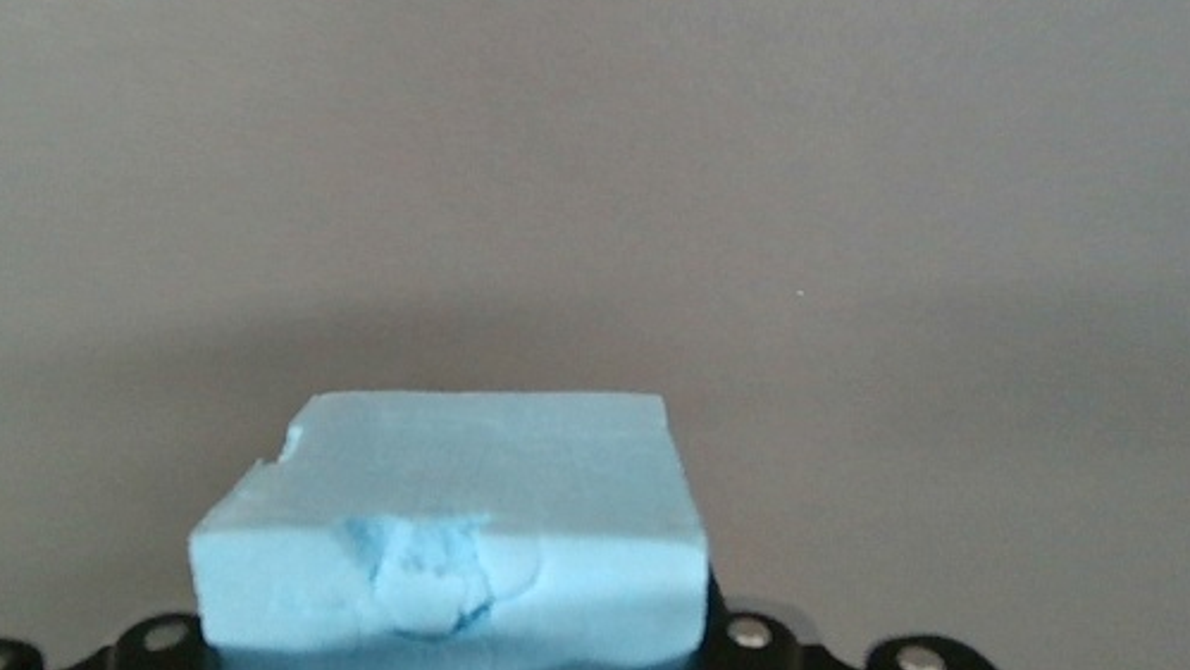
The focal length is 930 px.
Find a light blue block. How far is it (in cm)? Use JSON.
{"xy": [451, 594], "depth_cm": 12.2}
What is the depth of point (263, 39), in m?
0.36
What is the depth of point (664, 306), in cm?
36.6
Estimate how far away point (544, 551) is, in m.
0.12
